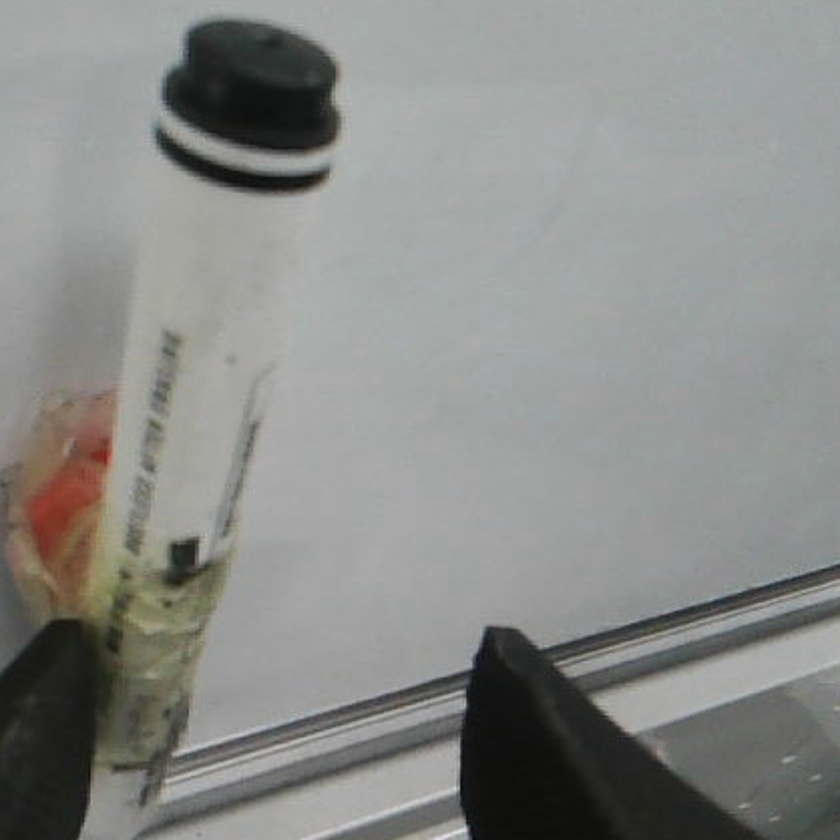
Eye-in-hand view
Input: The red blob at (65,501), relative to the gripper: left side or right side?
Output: Confirmed: left.
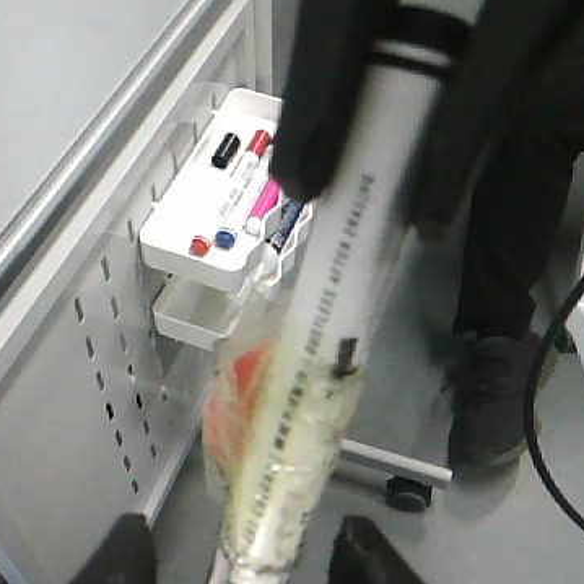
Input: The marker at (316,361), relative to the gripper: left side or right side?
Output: Confirmed: right.
